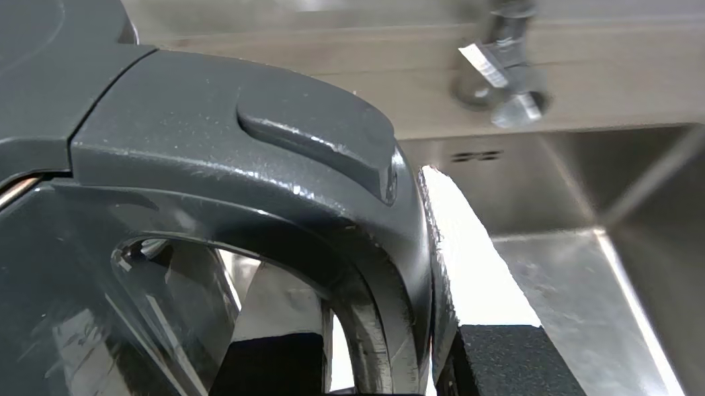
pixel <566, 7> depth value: 0.441 metres
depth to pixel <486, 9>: 0.409 metres
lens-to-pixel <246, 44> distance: 0.419 metres
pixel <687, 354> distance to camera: 0.507 metres
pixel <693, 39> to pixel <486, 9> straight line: 0.255 metres
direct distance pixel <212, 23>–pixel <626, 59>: 0.426 metres
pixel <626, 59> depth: 0.478 metres
